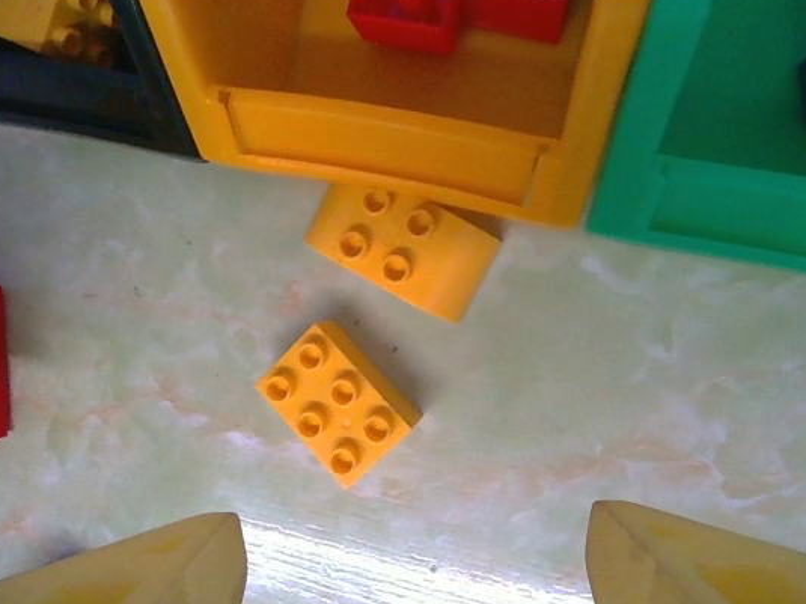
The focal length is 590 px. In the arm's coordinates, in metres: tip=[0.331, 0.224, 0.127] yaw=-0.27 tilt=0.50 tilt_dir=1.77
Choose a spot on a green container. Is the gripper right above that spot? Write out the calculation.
Green container: at (716, 169)
Going straight down, the gripper lands at: (491, 411)
Error right in the image ≈ 0.062 m
Error up in the image ≈ 0.069 m
Image right, in the arm's axes = (cos(yaw), sin(yaw)) = (cos(-0.27), sin(-0.27)) = (0.964, -0.267)
Image up, in the arm's axes = (-sin(yaw), cos(yaw)) = (0.267, 0.964)
Move = error right · image right + error up · image up = 0.062 · (0.964, -0.267) + 0.069 · (0.267, 0.964) = (0.078, 0.050) m
Target = tip + move = (0.331, 0.224) + (0.078, 0.050) = (0.409, 0.274) m
Distance to move = √(0.078² + 0.050²) = 0.093 m
Lined up (within 0.02 m)? 0.093 ≥ 0.02, so no
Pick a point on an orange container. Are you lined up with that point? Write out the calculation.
Orange container: at (311, 104)
Going straight down, the gripper lands at: (491, 411)
Error right in the image ≈ -0.043 m
Error up in the image ≈ 0.095 m
Image right, in the arm's axes = (cos(yaw), sin(yaw)) = (cos(-0.27), sin(-0.27)) = (0.964, -0.267)
Image up, in the arm's axes = (-sin(yaw), cos(yaw)) = (0.267, 0.964)
Move = error right · image right + error up · image up = -0.043 · (0.964, -0.267) + 0.095 · (0.267, 0.964) = (-0.016, 0.103) m
Target = tip + move = (0.331, 0.224) + (-0.016, 0.103) = (0.315, 0.327) m
Distance to move = √((-0.016)² + 0.103²) = 0.104 m
Lined up (within 0.02 m)? 0.104 ≥ 0.02, so no
